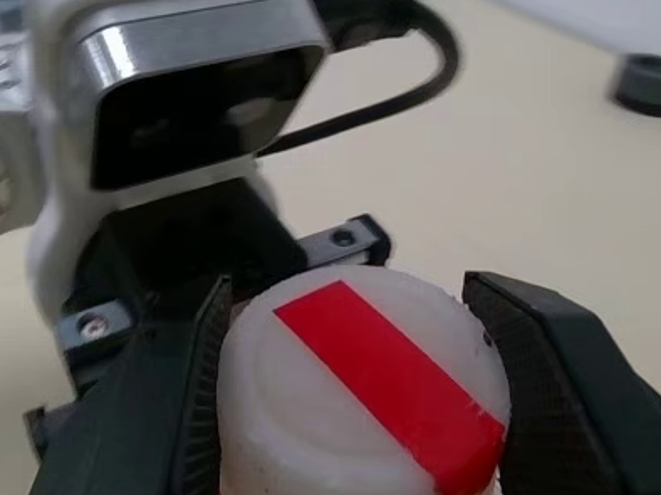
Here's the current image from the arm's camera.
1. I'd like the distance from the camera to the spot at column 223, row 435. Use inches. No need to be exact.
That's 3 in.
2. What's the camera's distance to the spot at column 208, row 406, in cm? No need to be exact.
Depth: 8 cm.
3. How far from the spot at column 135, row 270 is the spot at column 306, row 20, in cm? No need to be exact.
Straight line: 6 cm.
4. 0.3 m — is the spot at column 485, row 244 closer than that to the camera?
nope
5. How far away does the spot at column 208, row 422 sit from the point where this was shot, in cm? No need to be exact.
I'd say 8 cm.
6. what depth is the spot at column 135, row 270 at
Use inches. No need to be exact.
The depth is 6 in.
